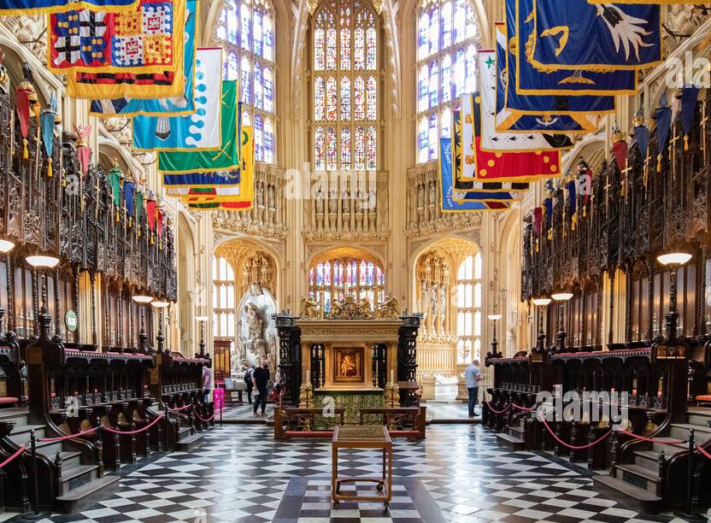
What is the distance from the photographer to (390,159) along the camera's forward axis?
37602mm

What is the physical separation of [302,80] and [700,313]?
93.8 ft

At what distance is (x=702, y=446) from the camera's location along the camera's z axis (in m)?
8.35

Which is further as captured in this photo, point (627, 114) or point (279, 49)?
point (279, 49)

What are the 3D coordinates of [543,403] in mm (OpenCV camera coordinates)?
(3528, 2660, 14660)

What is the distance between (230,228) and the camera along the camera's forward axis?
34.2 metres

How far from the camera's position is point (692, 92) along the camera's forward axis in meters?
12.3

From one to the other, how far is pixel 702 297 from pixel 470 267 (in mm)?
24299

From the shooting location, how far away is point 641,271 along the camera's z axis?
15.0 m

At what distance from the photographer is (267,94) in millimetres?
37154

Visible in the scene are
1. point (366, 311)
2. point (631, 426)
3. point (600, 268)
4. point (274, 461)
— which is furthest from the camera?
point (366, 311)

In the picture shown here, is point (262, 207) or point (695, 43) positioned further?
point (262, 207)

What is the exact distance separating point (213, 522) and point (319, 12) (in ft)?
113

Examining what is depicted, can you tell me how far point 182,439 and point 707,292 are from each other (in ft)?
33.2

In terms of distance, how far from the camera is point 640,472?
30.5 feet

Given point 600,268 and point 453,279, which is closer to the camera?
point 600,268

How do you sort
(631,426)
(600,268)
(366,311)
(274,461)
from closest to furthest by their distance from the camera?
(631,426)
(274,461)
(600,268)
(366,311)

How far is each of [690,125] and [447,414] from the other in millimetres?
13549

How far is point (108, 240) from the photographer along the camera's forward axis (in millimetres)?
17811

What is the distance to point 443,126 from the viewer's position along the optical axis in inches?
1384

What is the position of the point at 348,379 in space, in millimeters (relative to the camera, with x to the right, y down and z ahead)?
(-192, 2950, 19337)

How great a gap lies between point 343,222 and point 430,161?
5.16 m

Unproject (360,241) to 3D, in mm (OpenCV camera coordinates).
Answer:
(213, -987, 37180)
